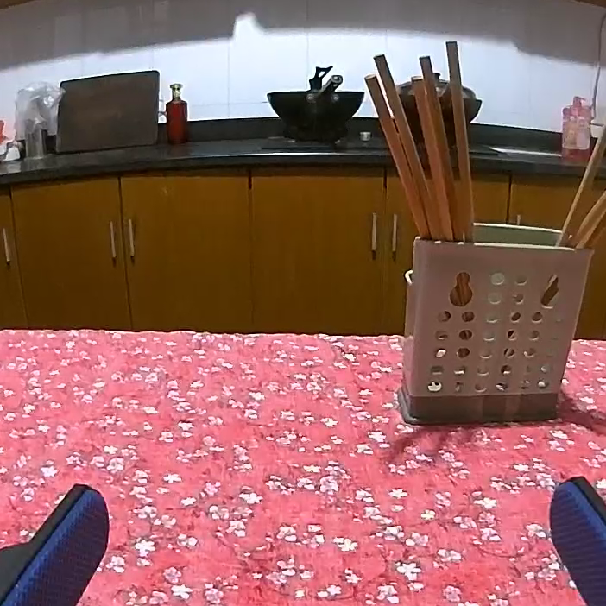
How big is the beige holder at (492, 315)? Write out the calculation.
Real size ≈ 15.6 cm
Opposite edges: (489, 421), (501, 224)
Size in pixels = √((501 - 489)² + (421 - 224)²) = 197 px
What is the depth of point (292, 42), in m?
1.802
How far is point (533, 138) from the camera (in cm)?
196.7
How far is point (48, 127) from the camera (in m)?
1.772
